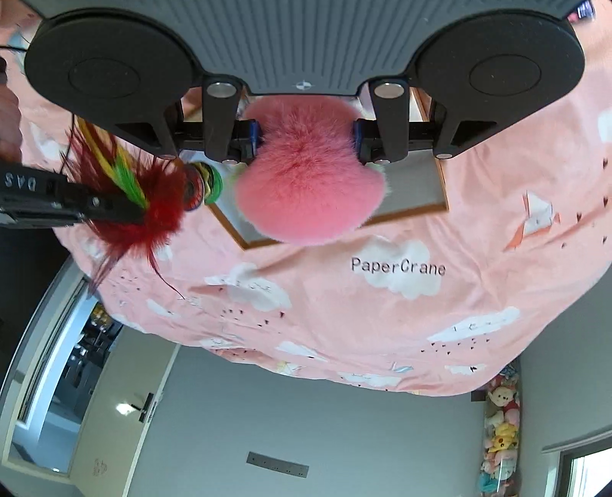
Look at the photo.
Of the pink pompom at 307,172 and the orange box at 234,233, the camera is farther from the orange box.
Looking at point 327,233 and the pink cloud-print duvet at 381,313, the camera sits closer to point 327,233.
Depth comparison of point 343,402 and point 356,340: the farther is point 343,402.
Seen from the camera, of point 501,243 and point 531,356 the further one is point 531,356.
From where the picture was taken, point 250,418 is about 170.3 cm away.
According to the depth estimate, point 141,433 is 145.9 cm from the camera.
